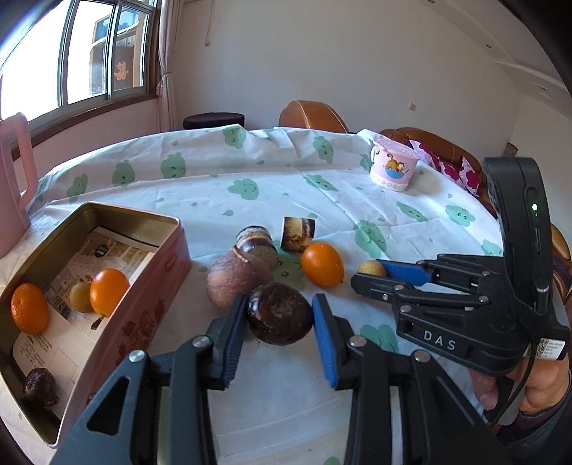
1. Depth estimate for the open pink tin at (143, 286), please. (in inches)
4.7 in
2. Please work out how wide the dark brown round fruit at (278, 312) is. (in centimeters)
3.3 cm
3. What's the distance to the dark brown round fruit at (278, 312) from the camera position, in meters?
0.104 m
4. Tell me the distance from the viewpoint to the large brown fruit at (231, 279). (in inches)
5.1 in
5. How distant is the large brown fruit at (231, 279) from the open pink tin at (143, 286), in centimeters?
5.9 cm
